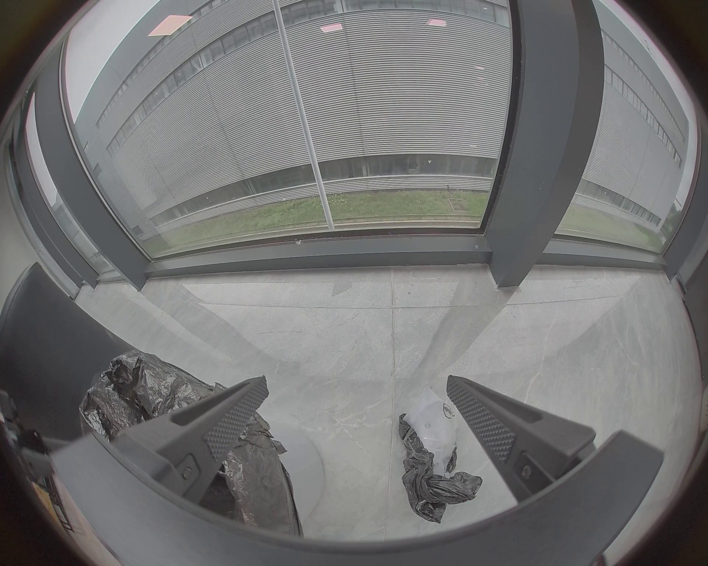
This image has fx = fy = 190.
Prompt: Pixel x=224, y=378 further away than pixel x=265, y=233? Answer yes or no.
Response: no

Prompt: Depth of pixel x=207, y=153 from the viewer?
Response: around 34.3 centimeters

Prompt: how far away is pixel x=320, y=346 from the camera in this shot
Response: around 37.1 centimeters

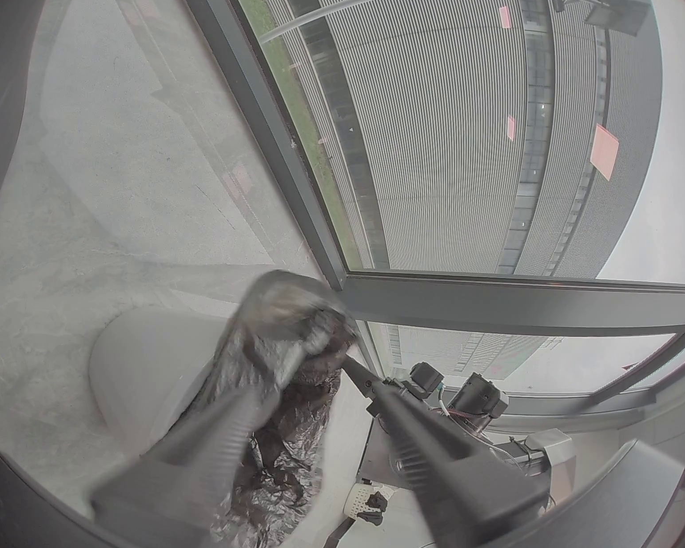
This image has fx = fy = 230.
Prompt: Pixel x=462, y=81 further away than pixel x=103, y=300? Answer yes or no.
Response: yes

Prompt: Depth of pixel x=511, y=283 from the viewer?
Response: around 66.0 centimeters

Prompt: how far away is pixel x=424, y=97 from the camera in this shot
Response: around 36.9 centimeters

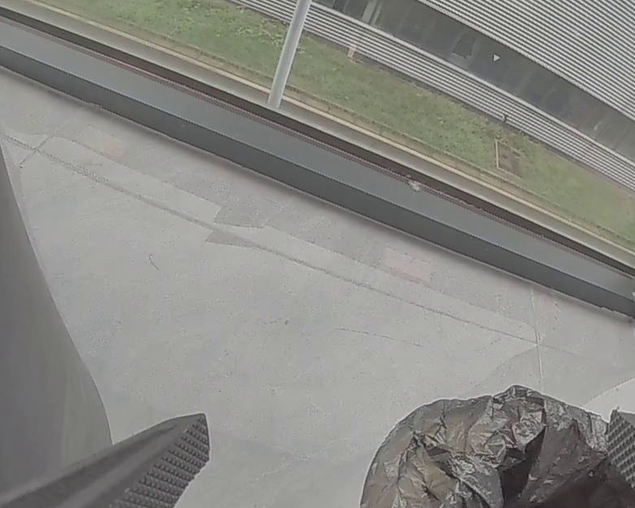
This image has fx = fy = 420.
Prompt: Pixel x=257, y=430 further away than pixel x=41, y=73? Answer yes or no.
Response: no

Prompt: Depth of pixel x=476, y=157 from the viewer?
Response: around 59.4 centimeters

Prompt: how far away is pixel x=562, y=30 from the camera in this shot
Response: around 42.6 centimeters

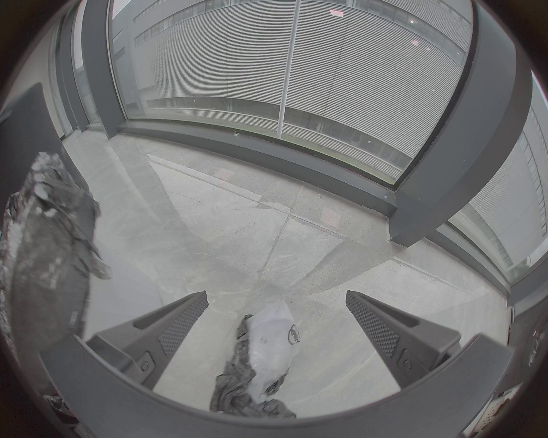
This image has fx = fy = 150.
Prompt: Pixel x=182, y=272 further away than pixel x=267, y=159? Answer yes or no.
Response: no

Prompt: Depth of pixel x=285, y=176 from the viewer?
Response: around 36.8 centimeters

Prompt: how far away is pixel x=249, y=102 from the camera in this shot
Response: around 34.3 centimeters

